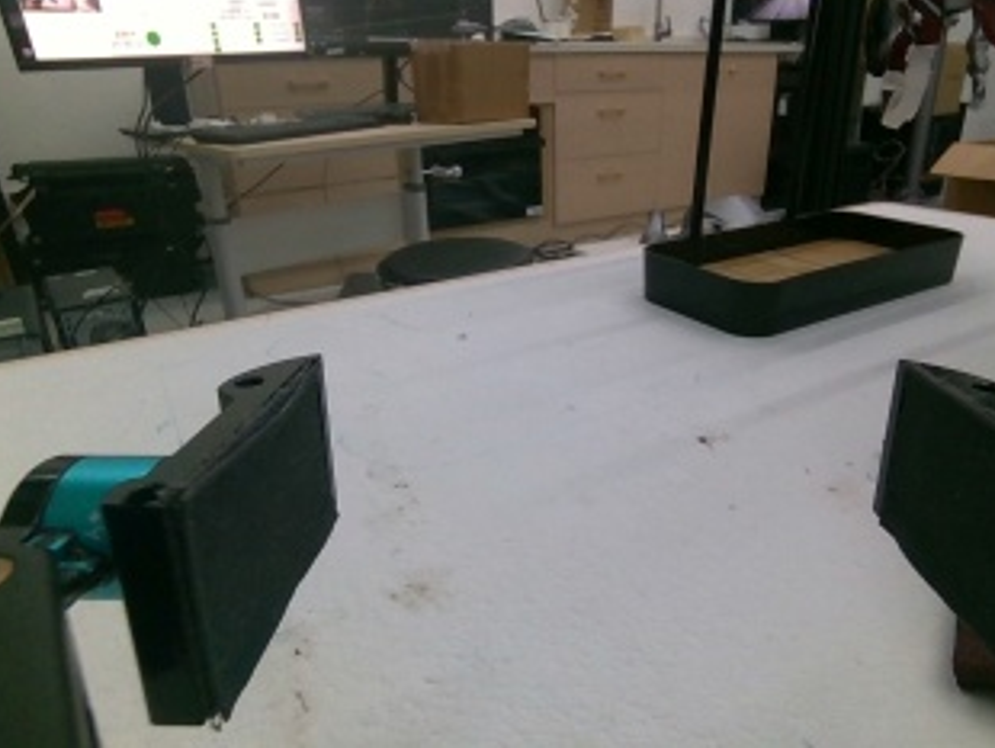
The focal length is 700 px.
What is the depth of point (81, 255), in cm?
219.7
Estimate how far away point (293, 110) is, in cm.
232.1
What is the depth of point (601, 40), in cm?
278.6
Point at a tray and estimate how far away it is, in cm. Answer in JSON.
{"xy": [775, 293], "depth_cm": 35.5}
